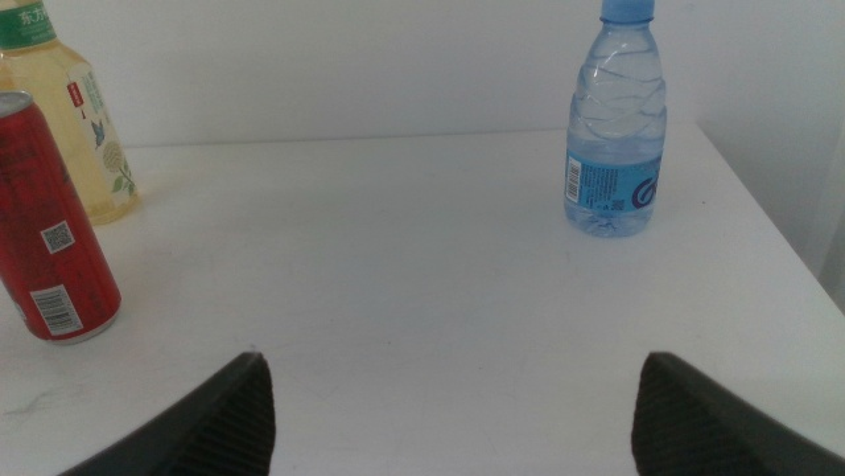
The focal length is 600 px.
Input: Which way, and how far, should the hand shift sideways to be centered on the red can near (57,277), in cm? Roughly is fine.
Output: left 22
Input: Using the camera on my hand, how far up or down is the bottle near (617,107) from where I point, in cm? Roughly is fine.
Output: up 2
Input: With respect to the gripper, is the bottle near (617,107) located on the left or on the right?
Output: right
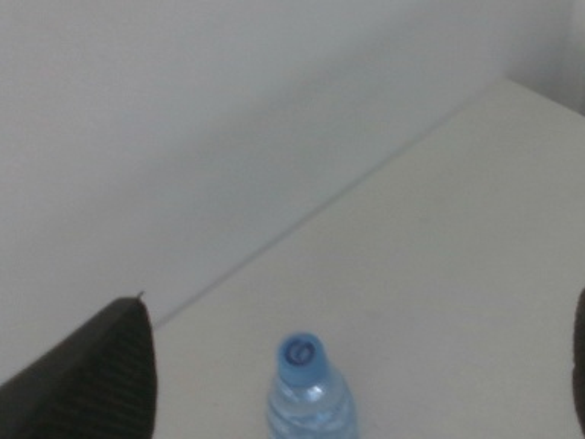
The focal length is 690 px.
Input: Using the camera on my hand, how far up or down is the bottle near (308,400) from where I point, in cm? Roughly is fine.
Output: down 24
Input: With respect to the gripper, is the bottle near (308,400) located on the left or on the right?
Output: left
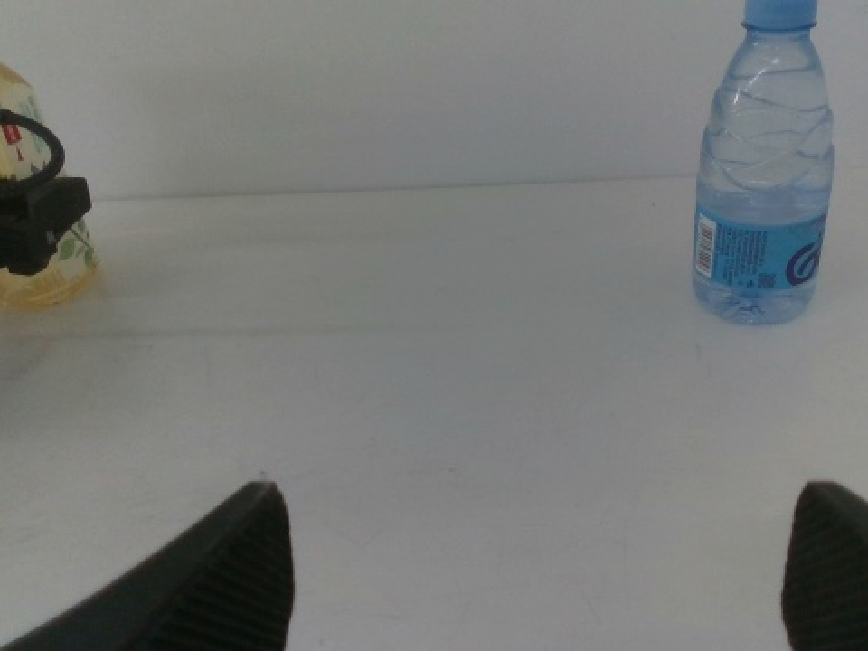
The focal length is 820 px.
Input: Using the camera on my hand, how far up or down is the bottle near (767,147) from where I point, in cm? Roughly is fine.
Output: up 2
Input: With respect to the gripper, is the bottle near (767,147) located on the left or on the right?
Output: right
